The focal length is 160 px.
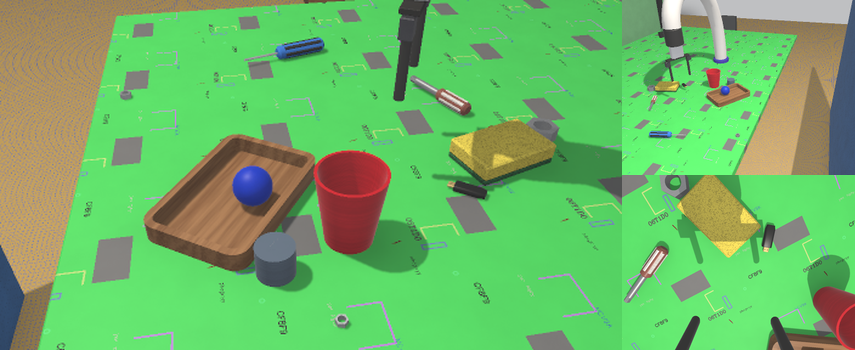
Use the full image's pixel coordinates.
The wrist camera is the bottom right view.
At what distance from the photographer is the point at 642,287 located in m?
0.250

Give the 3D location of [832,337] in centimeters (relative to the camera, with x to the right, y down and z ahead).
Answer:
(16.2, 12.9, 27.8)

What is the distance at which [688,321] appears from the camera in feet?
0.864

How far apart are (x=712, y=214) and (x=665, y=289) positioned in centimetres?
13.7

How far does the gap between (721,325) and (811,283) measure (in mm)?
162

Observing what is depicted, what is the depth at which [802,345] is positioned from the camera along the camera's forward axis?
0.844ft

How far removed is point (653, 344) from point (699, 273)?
0.146 meters

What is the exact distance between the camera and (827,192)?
0.234 m

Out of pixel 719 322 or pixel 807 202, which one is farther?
pixel 719 322

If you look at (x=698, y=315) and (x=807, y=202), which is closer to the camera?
(x=807, y=202)

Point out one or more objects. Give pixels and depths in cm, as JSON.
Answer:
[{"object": "screwdriver", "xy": [648, 270], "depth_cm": 22.8}, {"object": "sponge", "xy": [718, 214], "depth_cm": 21.0}, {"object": "plug", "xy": [768, 237], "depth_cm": 23.6}, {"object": "nut", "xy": [666, 186], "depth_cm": 20.9}, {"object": "cup", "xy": [834, 311], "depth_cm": 20.1}]

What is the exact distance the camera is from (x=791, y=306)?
0.266 meters

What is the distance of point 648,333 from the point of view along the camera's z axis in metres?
0.265

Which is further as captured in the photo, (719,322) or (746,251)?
(719,322)

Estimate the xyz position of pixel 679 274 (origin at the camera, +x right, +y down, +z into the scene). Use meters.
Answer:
(-0.090, 0.018, 0.248)

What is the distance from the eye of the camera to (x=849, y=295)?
20.8 cm

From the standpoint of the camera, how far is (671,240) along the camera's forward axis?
23.8cm

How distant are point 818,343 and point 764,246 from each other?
17.9 cm
